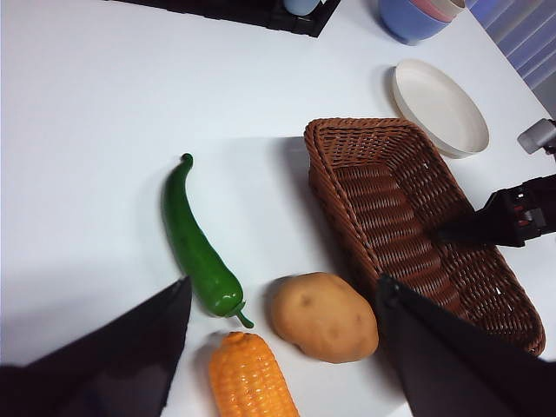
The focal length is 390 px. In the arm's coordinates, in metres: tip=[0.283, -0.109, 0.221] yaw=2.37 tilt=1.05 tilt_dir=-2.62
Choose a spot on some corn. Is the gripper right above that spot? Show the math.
Corn: at (252, 382)
Going straight down, the gripper lands at: (161, 400)
Offset right in the picture ≈ 0.048 m
Offset up in the picture ≈ 0.006 m
Picture right, in the arm's axes = (cos(yaw), sin(yaw)) = (cos(2.37), sin(2.37)) = (-0.717, 0.697)
Picture up, in the arm's axes = (-sin(yaw), cos(yaw)) = (-0.697, -0.717)
Move = offset right × picture right + offset up × picture up = 0.048 × (-0.717, 0.697) + 0.006 × (-0.697, -0.717) = (-0.039, 0.029) m
Target = tip + move = (0.283, -0.109) + (-0.039, 0.029) = (0.244, -0.080) m
Distance to move = √((-0.039)² + 0.029²) = 0.049 m
Lined up (within 0.02 m)? 0.049 ≥ 0.02, so no
